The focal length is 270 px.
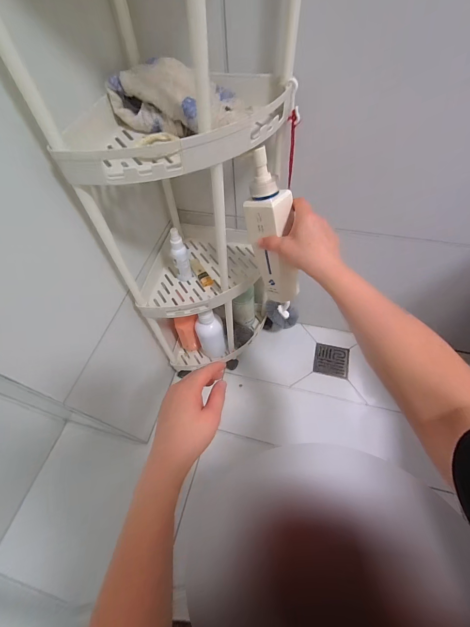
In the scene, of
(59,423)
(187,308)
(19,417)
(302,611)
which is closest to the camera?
(302,611)

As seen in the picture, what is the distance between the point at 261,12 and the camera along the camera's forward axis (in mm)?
344

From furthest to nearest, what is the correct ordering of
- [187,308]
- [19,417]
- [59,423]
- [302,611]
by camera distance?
[59,423] → [19,417] → [187,308] → [302,611]

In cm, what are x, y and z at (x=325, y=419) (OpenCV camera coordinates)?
(24.3, 28.4, 73.3)

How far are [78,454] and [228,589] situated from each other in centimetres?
57.4

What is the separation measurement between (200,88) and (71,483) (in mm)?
897

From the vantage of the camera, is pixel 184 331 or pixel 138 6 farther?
pixel 184 331

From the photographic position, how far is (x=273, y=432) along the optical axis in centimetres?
76.5

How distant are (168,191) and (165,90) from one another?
25.0 centimetres

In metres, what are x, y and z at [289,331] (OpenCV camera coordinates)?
(0.183, 0.059, 0.912)

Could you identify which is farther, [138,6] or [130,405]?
[130,405]

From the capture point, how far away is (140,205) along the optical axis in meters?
0.505

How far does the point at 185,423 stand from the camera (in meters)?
0.302

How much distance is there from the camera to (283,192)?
0.406 m

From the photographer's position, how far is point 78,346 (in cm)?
56.9

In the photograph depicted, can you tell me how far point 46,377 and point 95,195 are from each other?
0.362 m

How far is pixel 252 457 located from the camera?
74.2cm

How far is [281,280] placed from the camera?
1.563 feet

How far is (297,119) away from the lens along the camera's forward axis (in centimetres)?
39.7

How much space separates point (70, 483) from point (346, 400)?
0.755m

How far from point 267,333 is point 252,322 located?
0.084 metres

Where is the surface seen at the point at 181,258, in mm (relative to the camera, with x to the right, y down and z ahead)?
(-106, -110, 544)

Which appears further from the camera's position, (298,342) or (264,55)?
(298,342)
